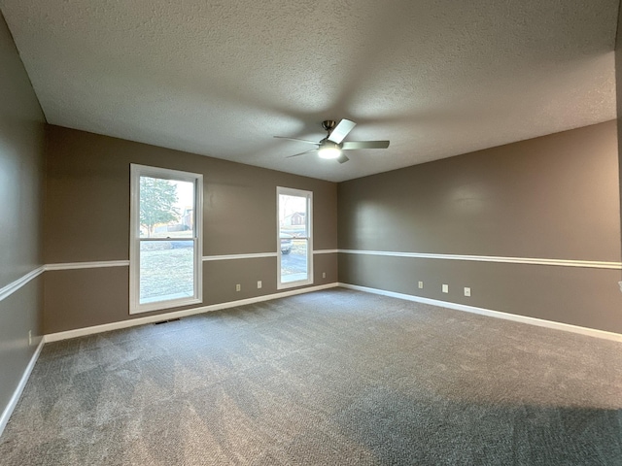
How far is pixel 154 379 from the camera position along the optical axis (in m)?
2.19

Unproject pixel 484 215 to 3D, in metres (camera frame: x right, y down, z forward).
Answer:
(2.65, -0.27, 3.94)

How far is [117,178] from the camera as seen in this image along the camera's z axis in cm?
342

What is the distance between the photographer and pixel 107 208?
335 cm

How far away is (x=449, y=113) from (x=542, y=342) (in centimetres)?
273

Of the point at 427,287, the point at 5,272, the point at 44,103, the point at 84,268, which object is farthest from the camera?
the point at 427,287

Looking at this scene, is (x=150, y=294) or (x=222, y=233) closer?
(x=150, y=294)

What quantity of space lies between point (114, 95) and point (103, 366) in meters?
2.51

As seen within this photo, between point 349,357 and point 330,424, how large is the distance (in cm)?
94

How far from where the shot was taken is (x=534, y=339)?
2.96 metres

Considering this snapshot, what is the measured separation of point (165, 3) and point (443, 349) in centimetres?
357

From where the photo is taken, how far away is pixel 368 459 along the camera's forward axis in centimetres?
139

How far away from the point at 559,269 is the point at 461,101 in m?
2.58

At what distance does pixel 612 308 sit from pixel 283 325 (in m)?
3.88

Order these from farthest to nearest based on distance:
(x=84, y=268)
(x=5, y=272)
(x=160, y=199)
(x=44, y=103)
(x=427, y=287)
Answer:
(x=427, y=287), (x=160, y=199), (x=84, y=268), (x=44, y=103), (x=5, y=272)

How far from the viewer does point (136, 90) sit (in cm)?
233

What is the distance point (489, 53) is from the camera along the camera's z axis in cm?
186

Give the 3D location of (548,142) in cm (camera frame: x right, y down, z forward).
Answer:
(309, -118, 337)

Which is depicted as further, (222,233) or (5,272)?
(222,233)

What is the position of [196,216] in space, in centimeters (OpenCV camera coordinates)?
(-183, -27, 413)

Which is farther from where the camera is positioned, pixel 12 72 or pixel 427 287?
pixel 427 287

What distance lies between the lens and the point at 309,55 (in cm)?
187

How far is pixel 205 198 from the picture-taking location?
165 inches
